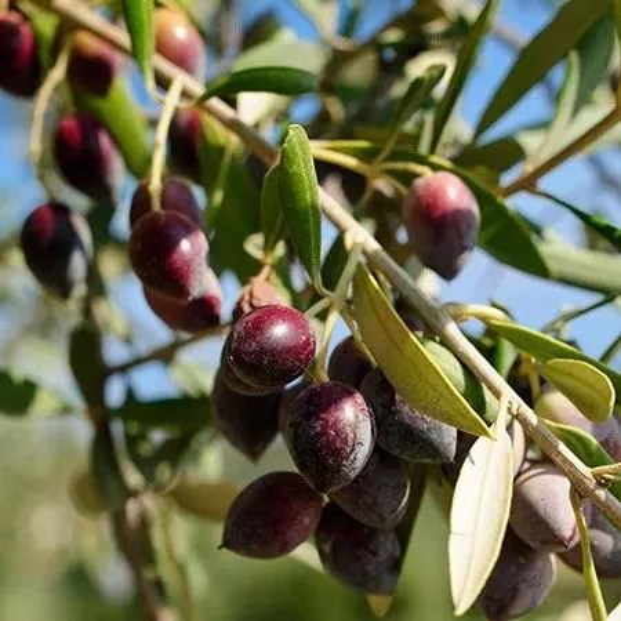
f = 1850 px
Compare the depth of the dark purple olive at 330,435 and the twig at 167,349; which is closer to the camera?
=> the dark purple olive
What is the distance between the olive stem at 42,111 and the dark purple olive at 330,435, measured point to point?
=> 140 mm
Width of the dark purple olive at 330,435 please.
=> 15 mm
The green leaf at 493,207 — how wide is it in reality?
=> 14 mm
Q: distance between the green leaf at 493,207 and the twig at 167,349?
=> 129 mm
